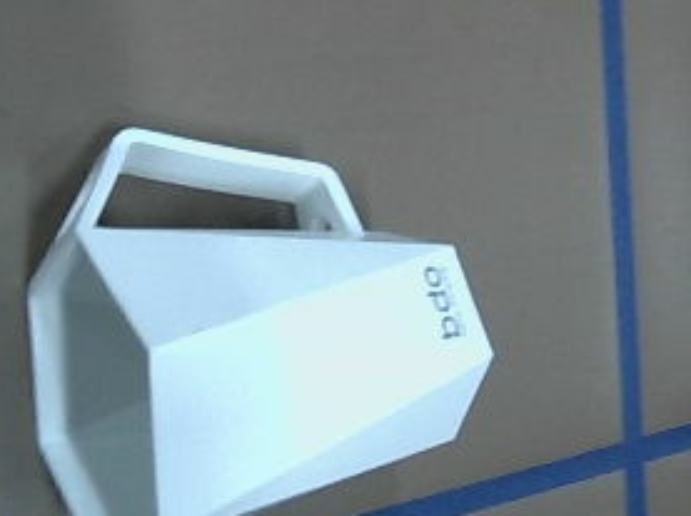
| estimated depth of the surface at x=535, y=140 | 40.3 centimetres. |
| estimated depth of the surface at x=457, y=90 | 38.5 centimetres. |
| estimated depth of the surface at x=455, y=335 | 31.2 centimetres. |
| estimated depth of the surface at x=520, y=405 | 40.9 centimetres. |
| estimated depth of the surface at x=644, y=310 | 43.6 centimetres. |
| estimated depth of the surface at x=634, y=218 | 43.1 centimetres. |
